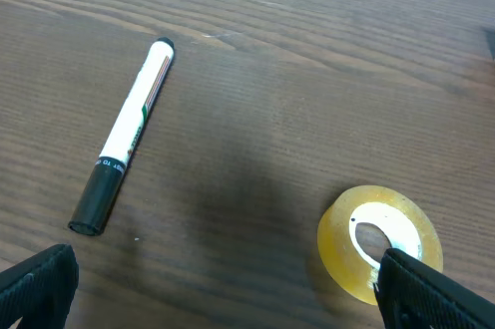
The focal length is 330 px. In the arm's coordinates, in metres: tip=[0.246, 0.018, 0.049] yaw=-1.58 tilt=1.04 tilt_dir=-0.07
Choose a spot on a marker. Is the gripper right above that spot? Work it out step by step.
Marker: at (95, 204)
Where the gripper would land: (208, 300)
Offset right in the image ~ -0.058 m
Offset up in the image ~ 0.040 m
Image right, in the arm's axes = (cos(yaw), sin(yaw)) = (cos(-1.58), sin(-1.58)) = (-0.009, -1.000)
Image up, in the arm's axes = (-sin(yaw), cos(yaw)) = (1.000, -0.009)
Move = offset right * image right + offset up * image up = -0.058 * (-0.009, -1.000) + 0.040 * (1.000, -0.009) = (0.041, 0.058) m
New position = tip + move = (0.246, 0.018) + (0.041, 0.058) = (0.287, 0.076) m
Length of the move = sqrt(0.041**2 + 0.058**2) = 0.071 m
Lined up (within 0.02 m)? 0.071 >= 0.02, so no
